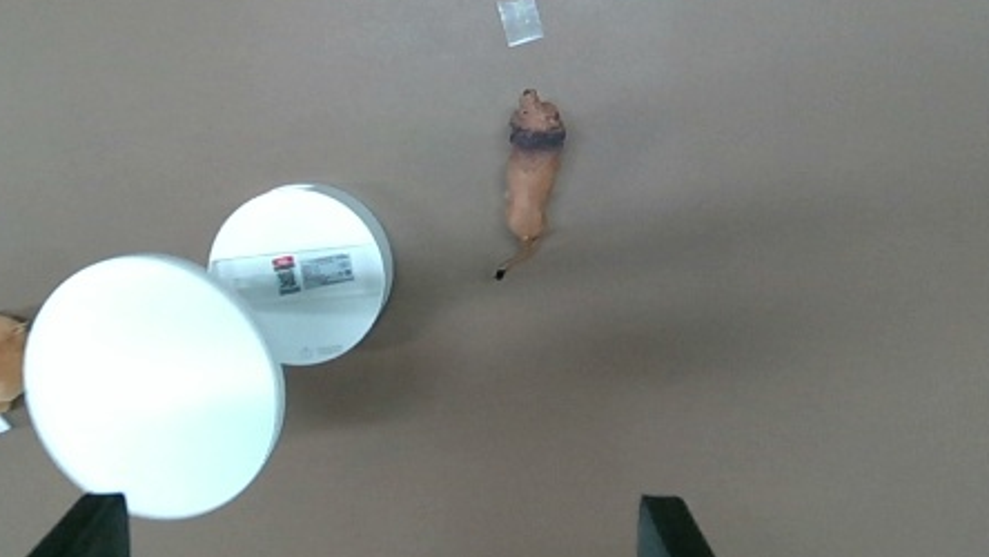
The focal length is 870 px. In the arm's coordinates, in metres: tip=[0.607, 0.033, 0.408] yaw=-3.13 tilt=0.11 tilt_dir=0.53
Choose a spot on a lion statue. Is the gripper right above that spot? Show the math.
Lion statue: pixel (533, 177)
Going straight down, the gripper lands at: (488, 192)
Error right in the picture ≈ 0.029 m
Error up in the picture ≈ 0.017 m
Picture right, in the arm's axes = (cos(yaw), sin(yaw)) = (cos(-3.13), sin(-3.13)) = (-1.000, -0.012)
Picture up, in the arm's axes = (-sin(yaw), cos(yaw)) = (0.012, -1.000)
Move = error right * picture right + error up * picture up = 0.029 * (-1.000, -0.012) + 0.017 * (0.012, -1.000) = (-0.029, -0.017) m
Target = tip + move = (0.607, 0.033) + (-0.029, -0.017) = (0.578, 0.016) m
Distance to move = sqrt((-0.029)^2 + (-0.017)^2) = 0.034 m
Lined up (within 0.02 m)? 0.034 >= 0.02, so no
